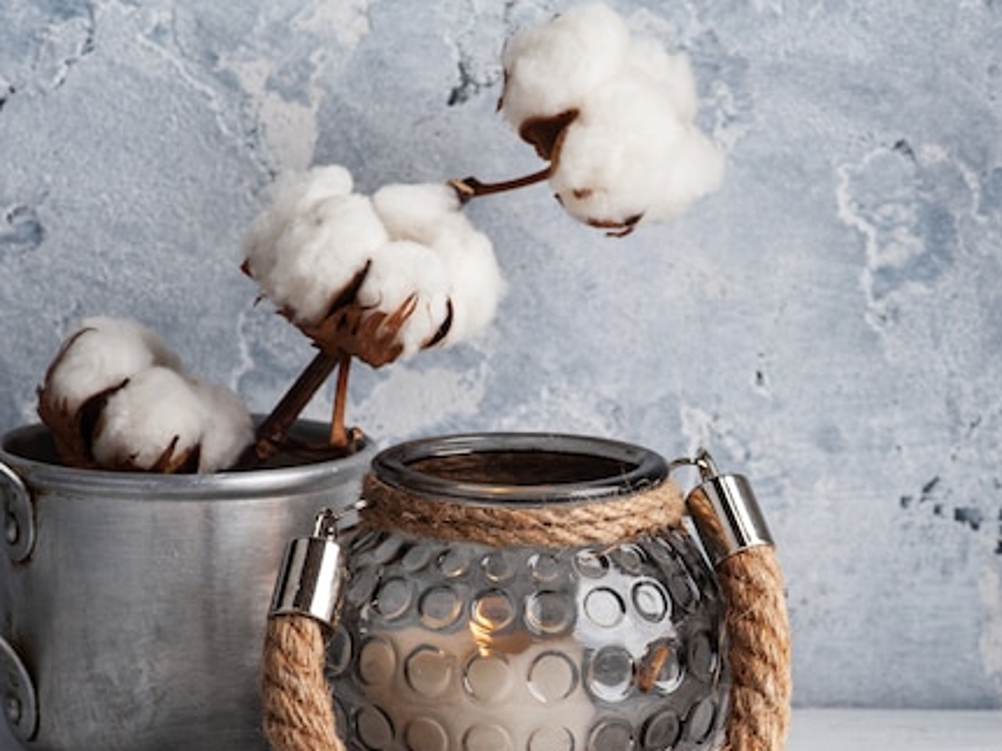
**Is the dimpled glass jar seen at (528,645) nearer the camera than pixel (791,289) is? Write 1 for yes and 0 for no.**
1

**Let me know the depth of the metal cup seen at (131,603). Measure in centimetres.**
about 79.4 centimetres

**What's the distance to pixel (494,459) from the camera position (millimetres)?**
about 803 millimetres

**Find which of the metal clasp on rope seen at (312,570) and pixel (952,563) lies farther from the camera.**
pixel (952,563)

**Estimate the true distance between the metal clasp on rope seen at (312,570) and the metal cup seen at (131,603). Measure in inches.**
about 2.9 inches

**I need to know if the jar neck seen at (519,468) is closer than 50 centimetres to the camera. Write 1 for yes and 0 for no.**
0

